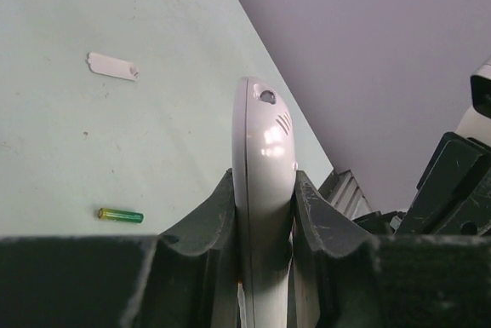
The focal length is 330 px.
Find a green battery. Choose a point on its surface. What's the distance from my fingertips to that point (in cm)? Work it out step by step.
Where the fingertips would meet: at (268, 168), depth ~ 14.9 cm
Green battery: at (104, 213), depth ~ 31.0 cm
Ahead = object depth - fingertip depth = 31.0 - 14.9 = 16.1 cm
Right of the fingertips ~ -15.6 cm
Down from the fingertips ~ 6.2 cm
Distance = sqrt(ahead**2 + right**2 + down**2) = sqrt(16.1**2 + (-15.6)**2 + 6.2**2) = 23.3 cm
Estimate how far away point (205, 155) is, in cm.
46.5
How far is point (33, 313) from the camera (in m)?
0.029
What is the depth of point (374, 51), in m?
0.763
